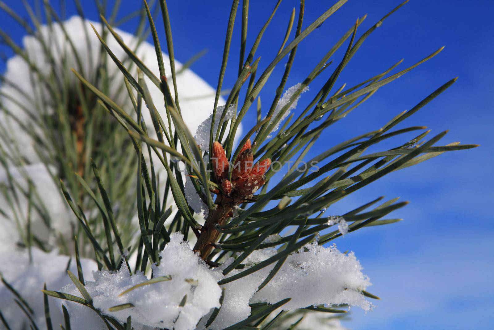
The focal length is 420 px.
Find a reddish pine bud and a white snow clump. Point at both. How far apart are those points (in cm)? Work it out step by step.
Reddish pine bud: pixel (219, 160), depth ≈ 11.0 cm
White snow clump: pixel (285, 102), depth ≈ 11.7 cm
Gap across the image ≈ 2.4 cm
Depth gap = 11.7 - 11.0 = 0.7 cm
Total distance = √(gap across the image² + depth gap²) = √(2.4² + 0.7²) = 2.5 cm
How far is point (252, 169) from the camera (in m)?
0.108
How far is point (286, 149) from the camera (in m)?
0.117
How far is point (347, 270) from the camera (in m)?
0.100
